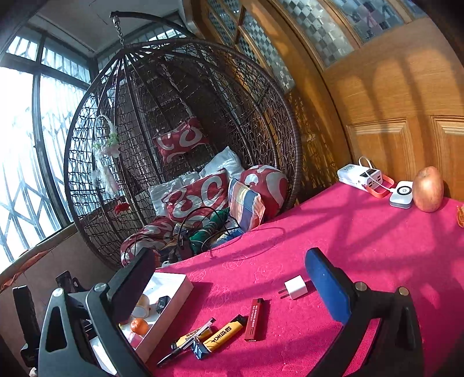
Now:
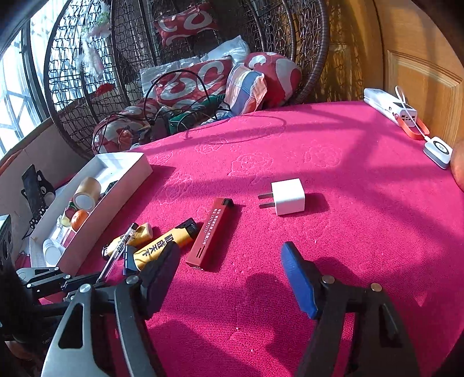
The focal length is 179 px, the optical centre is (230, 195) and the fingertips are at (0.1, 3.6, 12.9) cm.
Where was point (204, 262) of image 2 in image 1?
[255, 336]
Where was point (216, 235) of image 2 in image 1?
[259, 320]
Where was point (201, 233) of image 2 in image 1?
[249, 321]
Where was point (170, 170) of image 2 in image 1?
[209, 285]
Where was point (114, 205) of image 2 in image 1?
[170, 315]
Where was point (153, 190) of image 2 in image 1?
[200, 301]
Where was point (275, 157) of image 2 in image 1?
[283, 262]
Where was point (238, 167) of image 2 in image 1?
[259, 275]
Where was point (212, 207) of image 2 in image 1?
[250, 305]
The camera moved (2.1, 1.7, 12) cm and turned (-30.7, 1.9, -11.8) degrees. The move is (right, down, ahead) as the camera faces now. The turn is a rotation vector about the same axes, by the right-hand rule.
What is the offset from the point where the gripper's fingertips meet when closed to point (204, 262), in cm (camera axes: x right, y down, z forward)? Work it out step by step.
In image 1: (255, 336)
Lens distortion: too large to triangulate
Estimated depth ≈ 14.5 cm
Right of the camera ≈ -2.3 cm
Down from the camera ≈ 5.8 cm
Offset = (right, down, depth) − fingertips = (-2.3, 5.8, 14.5) − (0.1, 3.6, 12.9) = (-2.4, 2.2, 1.6) cm
Between the fingers? no
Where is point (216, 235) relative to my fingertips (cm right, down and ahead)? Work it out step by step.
In image 1: (259, 320)
Lens distortion: too large to triangulate
Estimated depth ≈ 16.3 cm
Right of the camera = (x − centre x) × depth / focal length = (216 − 230) × 16.3 / 179 = -1.3 cm
Down from the camera = (y − centre y) × depth / focal length = (235 − 195) × 16.3 / 179 = 3.6 cm
Offset = (right, down, depth) − fingertips = (-1.3, 3.6, 16.3) − (0.1, 3.6, 12.9) = (-1.4, 0.0, 3.4) cm
Between the fingers? no
